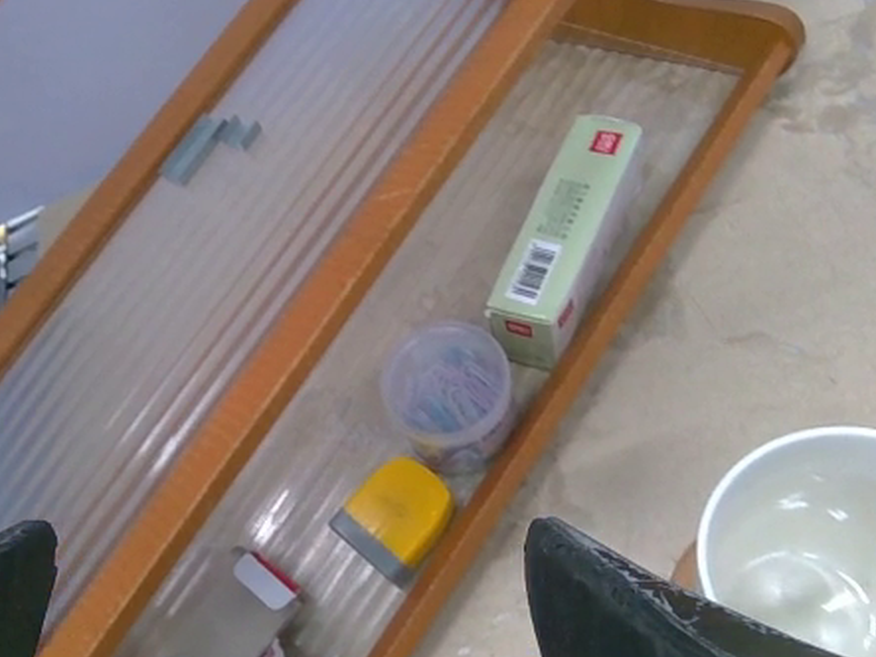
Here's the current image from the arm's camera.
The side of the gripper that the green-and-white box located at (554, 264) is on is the right.
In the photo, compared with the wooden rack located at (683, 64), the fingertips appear lower.
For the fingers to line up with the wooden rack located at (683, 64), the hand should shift 0.215 m right.
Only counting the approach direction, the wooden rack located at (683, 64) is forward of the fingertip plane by 0.361 m.
